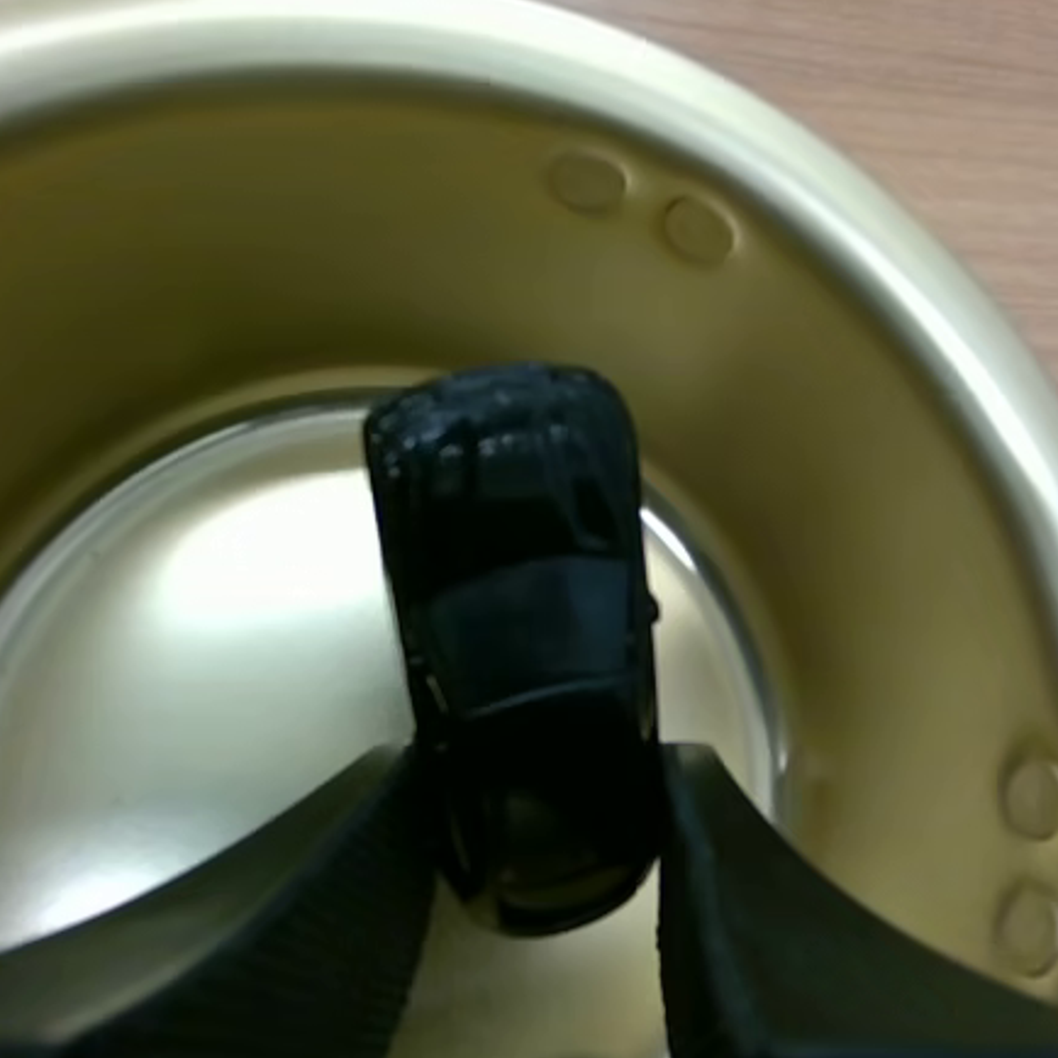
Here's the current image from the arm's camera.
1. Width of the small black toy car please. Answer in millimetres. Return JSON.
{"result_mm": 26}
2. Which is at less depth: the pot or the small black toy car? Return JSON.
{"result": "small black toy car"}
